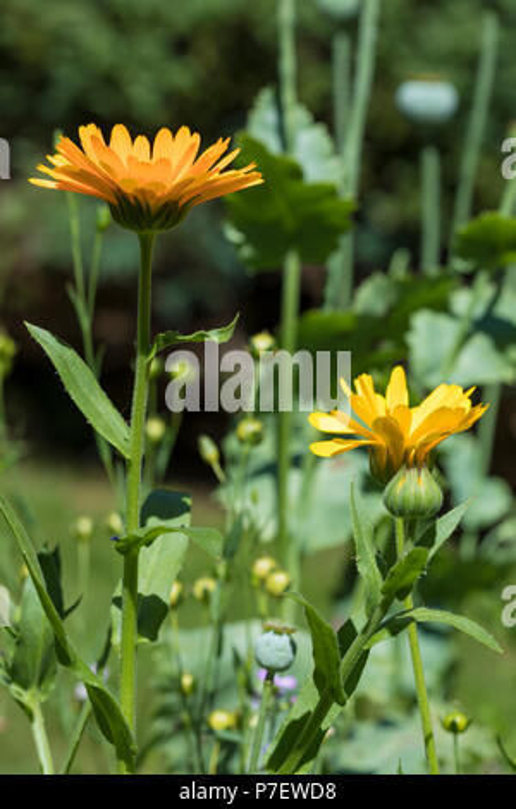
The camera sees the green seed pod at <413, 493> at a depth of 46.6 cm.
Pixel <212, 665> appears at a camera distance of 74.6 cm.
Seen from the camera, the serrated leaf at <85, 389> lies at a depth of 49.3 cm.
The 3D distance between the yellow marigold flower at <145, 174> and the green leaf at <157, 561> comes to 12.3 cm.
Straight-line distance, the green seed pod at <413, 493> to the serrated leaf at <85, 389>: 9.4 cm.
